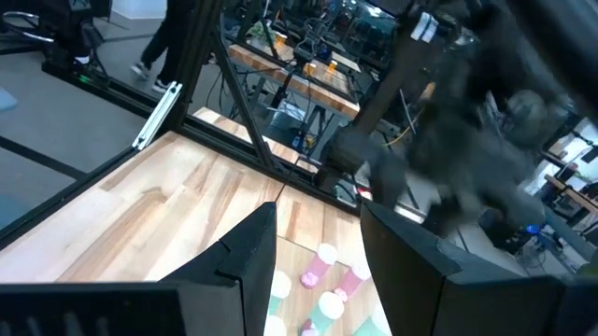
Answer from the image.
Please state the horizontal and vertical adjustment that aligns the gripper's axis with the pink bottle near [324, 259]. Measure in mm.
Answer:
right by 23 millimetres; down by 186 millimetres
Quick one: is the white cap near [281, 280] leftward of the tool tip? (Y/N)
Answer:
Y
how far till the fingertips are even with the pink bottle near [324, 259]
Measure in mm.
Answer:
215 millimetres
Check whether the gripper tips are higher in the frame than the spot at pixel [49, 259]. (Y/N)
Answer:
Y
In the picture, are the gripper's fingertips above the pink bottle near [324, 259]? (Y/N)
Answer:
Y
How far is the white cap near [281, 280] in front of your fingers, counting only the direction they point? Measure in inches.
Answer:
6.0 inches
